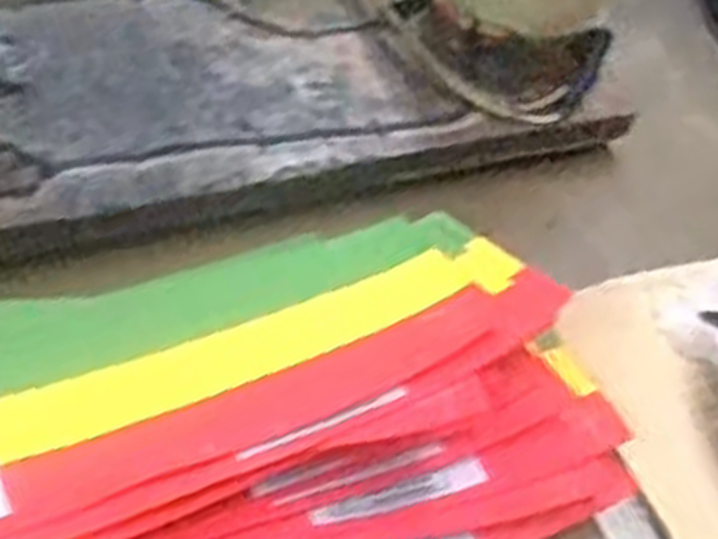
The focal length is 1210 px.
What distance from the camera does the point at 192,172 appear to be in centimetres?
47.0

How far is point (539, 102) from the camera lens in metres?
0.52

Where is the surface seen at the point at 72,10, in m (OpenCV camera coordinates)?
(-0.126, -0.114, 0.523)

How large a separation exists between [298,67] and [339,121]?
4.3 centimetres

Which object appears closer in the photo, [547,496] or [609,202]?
[547,496]

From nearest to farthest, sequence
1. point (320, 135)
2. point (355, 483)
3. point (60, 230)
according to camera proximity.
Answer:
point (355, 483) < point (60, 230) < point (320, 135)

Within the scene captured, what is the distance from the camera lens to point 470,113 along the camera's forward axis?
20.24 inches

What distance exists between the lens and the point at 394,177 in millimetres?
490

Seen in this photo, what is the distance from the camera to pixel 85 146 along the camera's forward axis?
0.47 meters

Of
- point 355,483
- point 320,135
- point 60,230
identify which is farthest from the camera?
point 320,135

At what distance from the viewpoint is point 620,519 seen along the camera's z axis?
421mm

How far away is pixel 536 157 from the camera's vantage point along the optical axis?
1.708 ft

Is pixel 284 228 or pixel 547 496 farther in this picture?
pixel 284 228

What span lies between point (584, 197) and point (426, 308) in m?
0.14

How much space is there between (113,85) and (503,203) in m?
0.17

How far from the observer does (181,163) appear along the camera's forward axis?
47.2 cm

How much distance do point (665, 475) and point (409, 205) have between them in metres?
0.14

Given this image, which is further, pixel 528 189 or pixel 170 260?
pixel 528 189

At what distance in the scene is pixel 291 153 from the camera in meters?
0.48

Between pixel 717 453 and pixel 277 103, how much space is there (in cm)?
21.8

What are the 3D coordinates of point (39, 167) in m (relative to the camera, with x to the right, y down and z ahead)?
(-0.122, -0.039, 0.454)

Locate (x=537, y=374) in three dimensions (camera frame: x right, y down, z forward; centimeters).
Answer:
(6.2, 3.6, 42.8)

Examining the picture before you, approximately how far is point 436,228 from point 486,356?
0.08m
